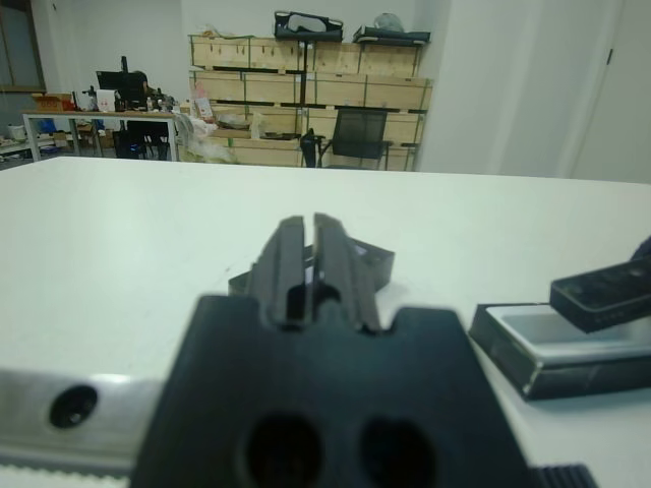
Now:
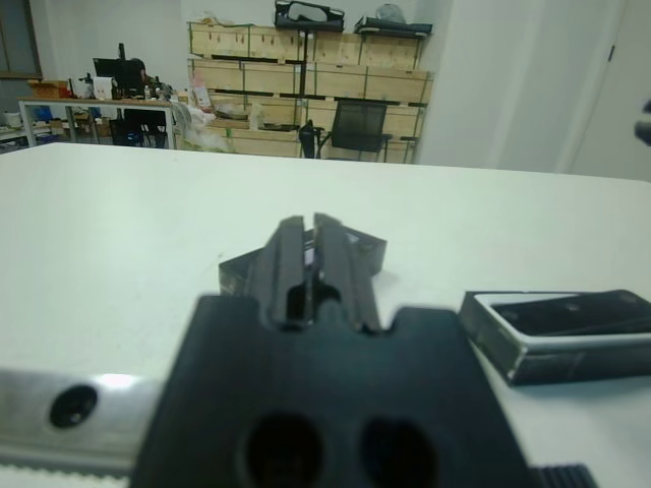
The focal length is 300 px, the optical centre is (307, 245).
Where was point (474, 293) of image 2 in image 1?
[486, 306]
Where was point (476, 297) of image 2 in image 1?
[488, 310]
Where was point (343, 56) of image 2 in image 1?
[342, 65]
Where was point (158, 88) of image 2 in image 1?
[160, 100]
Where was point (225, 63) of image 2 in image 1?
[226, 74]
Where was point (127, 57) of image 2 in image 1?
[130, 70]
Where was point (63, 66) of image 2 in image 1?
[67, 79]
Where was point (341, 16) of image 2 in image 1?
[340, 26]
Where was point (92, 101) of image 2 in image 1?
[95, 113]
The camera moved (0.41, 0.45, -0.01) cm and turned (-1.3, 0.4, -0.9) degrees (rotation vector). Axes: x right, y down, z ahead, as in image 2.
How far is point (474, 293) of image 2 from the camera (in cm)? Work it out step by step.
Match in image 1: (486, 306)
Lens distortion: small
Without the rotation = (486, 306) rotated by (1.3, -0.4, 0.9) degrees = (481, 301)
Disparity in y = 301 - 293 = 8 px, too small to triangulate
Depth by eye ≈ 17.4 cm
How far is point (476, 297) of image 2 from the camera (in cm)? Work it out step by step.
Match in image 1: (488, 310)
Lens distortion: small
Without the rotation = (488, 310) rotated by (1.3, -0.4, 0.9) degrees = (483, 305)
Disparity in y = 305 - 297 = 8 px, too small to triangulate
Depth by eye ≈ 17.0 cm
